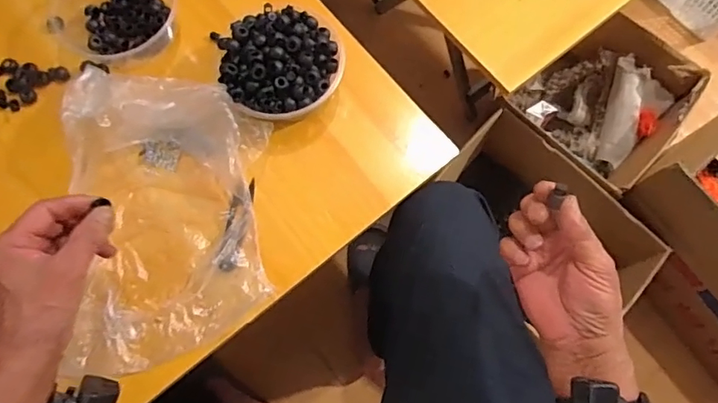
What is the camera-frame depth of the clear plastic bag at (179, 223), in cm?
53.3
